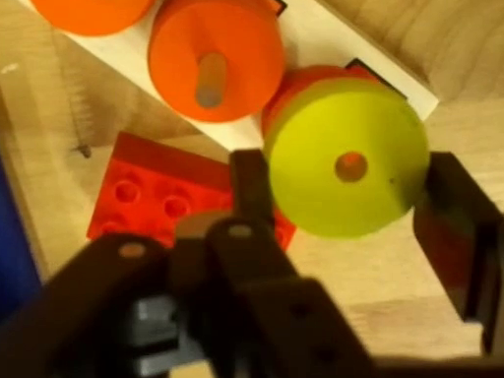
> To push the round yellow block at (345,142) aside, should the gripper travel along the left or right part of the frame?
right
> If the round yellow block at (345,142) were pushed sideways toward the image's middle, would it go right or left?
left
